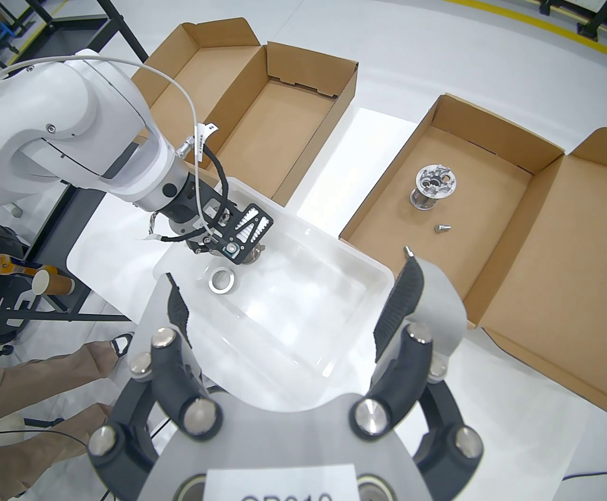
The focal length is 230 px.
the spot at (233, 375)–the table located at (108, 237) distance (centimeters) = 38.9
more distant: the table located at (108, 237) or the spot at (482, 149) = table located at (108, 237)
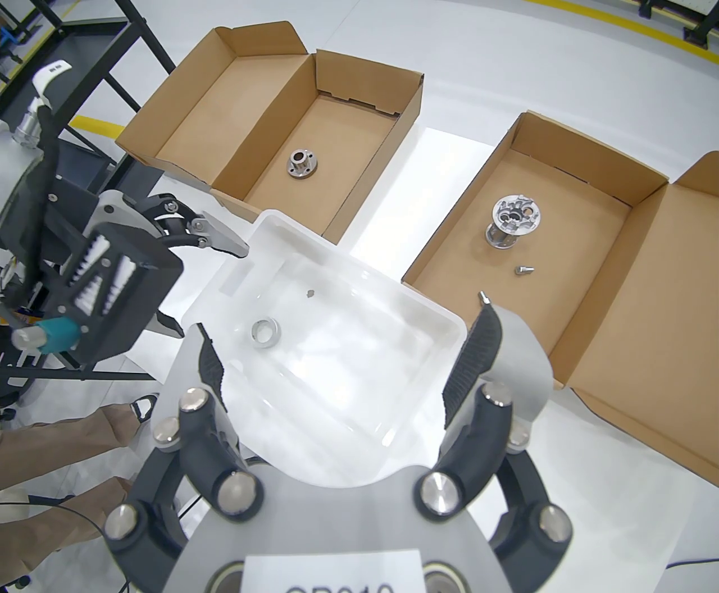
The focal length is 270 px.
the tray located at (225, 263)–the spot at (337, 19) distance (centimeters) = 168.2
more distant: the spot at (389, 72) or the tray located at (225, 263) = spot at (389, 72)
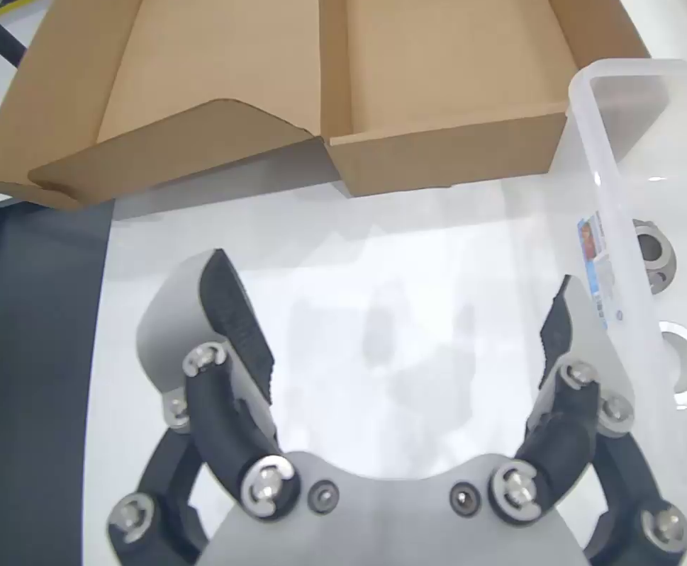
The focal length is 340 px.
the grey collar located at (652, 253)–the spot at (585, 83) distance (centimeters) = 12.2
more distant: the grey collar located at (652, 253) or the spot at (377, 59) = spot at (377, 59)
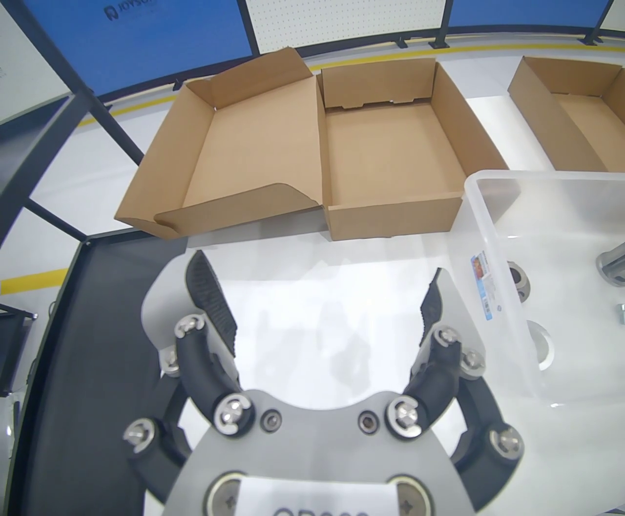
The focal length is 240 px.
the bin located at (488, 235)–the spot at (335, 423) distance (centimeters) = 20.1
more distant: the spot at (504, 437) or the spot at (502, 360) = spot at (502, 360)
